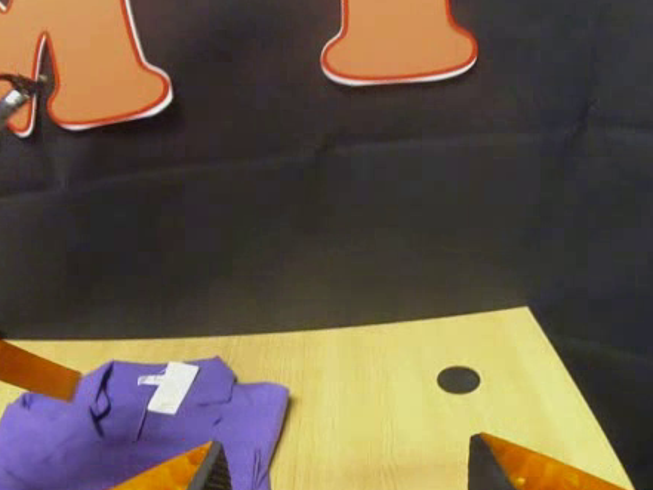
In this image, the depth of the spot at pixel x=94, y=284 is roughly 64.4 centimeters.
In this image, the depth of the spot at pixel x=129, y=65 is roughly 43.7 centimeters.
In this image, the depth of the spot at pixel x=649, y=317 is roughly 61.7 centimeters.
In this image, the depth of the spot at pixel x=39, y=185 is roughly 52.2 centimeters.
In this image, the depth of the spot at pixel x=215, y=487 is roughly 12.6 centimeters.
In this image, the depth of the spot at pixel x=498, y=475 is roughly 11.8 centimeters.
